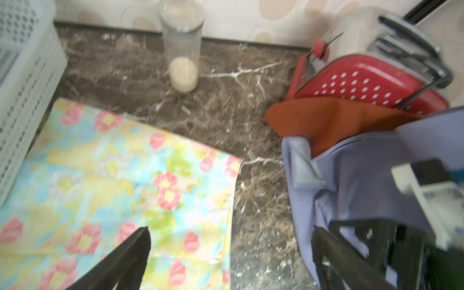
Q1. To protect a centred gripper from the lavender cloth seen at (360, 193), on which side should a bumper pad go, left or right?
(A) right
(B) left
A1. A

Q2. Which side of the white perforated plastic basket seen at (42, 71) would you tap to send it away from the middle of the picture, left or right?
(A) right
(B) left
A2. A

